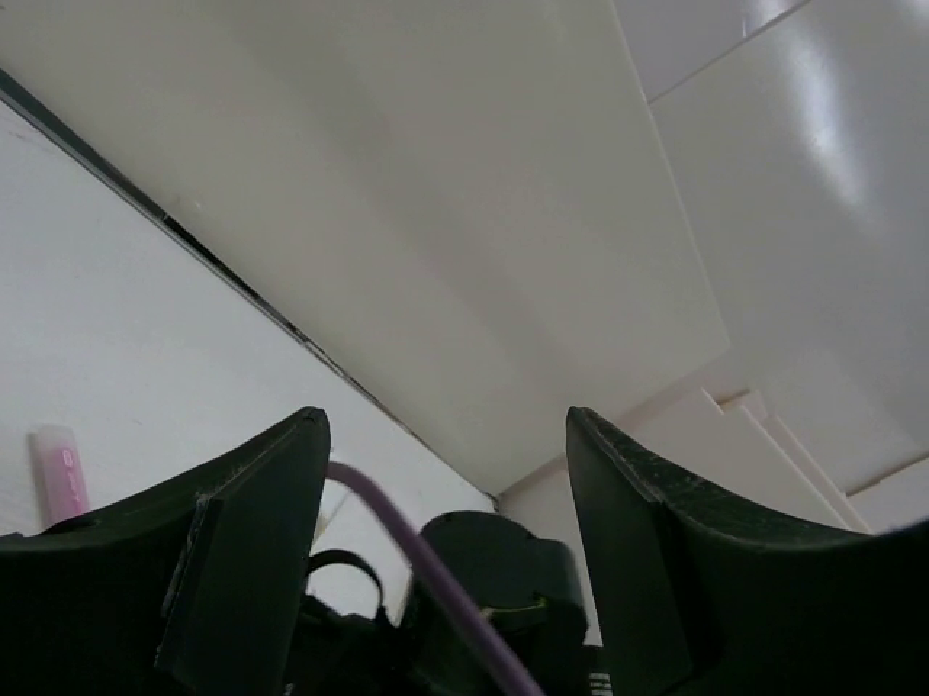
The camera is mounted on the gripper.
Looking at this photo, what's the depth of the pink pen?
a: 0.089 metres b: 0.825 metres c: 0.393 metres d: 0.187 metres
c: 0.393 metres
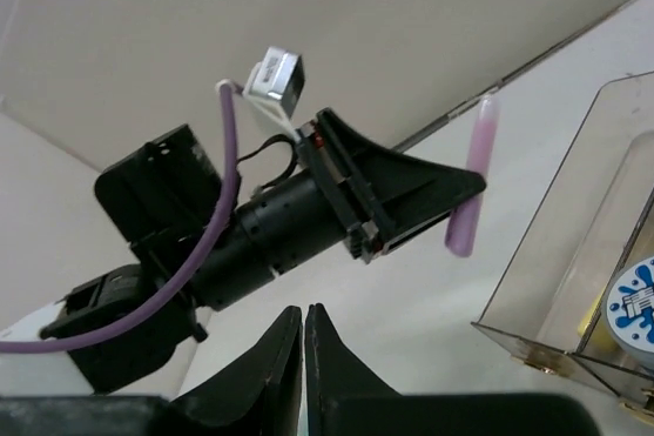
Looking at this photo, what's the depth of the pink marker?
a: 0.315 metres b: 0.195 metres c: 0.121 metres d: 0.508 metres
a: 0.315 metres
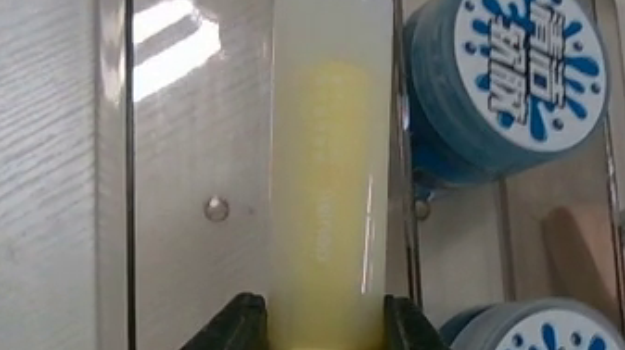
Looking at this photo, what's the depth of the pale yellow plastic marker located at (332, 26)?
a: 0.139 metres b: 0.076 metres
a: 0.139 metres
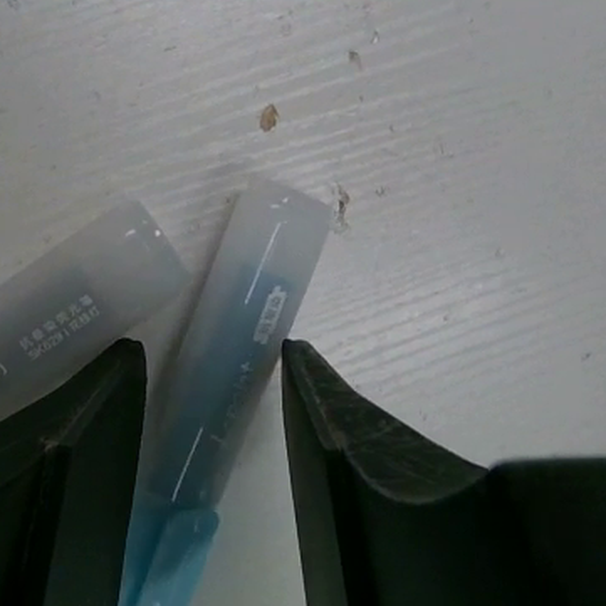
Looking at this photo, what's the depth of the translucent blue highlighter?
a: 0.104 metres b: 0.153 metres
b: 0.153 metres
